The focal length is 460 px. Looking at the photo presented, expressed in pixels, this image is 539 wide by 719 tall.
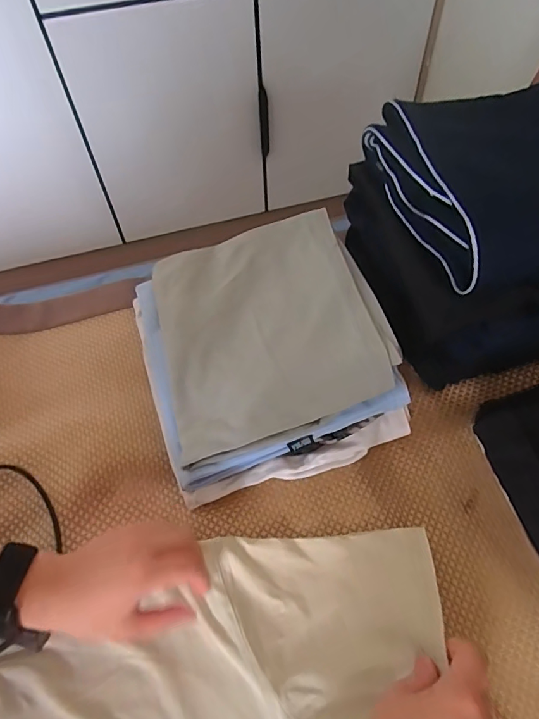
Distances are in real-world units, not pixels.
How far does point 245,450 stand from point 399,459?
0.160m

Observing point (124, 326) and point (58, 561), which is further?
point (124, 326)

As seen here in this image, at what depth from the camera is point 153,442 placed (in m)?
0.474

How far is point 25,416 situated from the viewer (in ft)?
1.652

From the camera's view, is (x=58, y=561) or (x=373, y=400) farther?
(x=373, y=400)

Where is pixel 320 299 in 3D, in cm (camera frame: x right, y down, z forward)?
(5.1, -6.1, 46.6)

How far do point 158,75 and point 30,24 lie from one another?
26.9 centimetres

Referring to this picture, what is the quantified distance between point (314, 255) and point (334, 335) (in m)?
0.120

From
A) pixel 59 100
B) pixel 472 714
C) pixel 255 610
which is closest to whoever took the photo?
pixel 472 714

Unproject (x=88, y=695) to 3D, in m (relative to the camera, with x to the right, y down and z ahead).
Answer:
(-0.144, 0.267, 0.369)

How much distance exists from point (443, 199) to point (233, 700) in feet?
1.485

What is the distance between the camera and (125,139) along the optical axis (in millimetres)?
1190

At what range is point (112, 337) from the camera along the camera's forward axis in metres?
0.559

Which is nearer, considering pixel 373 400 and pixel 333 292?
pixel 373 400

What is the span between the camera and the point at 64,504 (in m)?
0.442

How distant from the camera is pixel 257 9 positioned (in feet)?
2.979

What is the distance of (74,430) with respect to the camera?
48.5cm

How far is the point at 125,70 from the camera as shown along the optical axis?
39.50 inches

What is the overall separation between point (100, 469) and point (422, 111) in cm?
50.2

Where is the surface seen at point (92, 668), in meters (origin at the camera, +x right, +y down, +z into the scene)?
(-0.146, 0.254, 0.381)

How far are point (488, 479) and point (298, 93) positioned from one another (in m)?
0.987

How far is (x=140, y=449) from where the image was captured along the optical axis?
47.0cm

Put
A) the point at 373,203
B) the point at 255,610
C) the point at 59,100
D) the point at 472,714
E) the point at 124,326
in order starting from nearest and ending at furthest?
the point at 472,714
the point at 255,610
the point at 373,203
the point at 124,326
the point at 59,100
